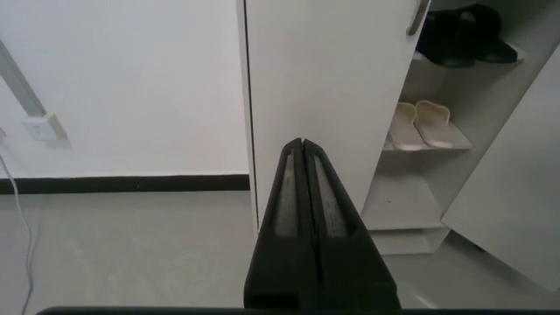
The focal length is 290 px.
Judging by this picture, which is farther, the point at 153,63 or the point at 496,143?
the point at 153,63

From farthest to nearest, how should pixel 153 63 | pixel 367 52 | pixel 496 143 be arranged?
pixel 153 63 → pixel 496 143 → pixel 367 52

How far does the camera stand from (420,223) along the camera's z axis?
2.524 feet

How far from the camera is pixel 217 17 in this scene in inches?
25.15

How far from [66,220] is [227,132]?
1.972 ft

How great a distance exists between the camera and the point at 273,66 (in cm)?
42.2

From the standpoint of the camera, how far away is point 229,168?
3.073ft

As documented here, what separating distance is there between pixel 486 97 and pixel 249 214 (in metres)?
0.696

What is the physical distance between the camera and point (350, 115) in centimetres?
49.6

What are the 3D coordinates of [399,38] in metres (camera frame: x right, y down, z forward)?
(0.174, -0.179, 0.413)

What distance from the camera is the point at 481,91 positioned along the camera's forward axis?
62.4cm

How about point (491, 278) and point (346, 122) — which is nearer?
point (346, 122)

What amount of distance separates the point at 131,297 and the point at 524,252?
3.161 ft

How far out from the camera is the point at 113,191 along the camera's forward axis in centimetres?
96.8

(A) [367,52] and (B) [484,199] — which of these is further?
(B) [484,199]

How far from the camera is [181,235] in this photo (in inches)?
34.62

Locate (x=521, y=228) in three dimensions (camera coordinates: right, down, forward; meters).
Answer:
(0.526, 0.146, 0.619)

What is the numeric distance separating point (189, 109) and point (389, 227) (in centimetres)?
62.6

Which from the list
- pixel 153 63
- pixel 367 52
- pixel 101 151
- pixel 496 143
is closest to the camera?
pixel 367 52

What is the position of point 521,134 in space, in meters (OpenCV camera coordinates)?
(0.457, -0.051, 0.536)

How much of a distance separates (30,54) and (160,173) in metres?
0.441

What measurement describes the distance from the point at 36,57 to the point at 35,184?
471 mm

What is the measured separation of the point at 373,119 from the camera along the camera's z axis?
507mm
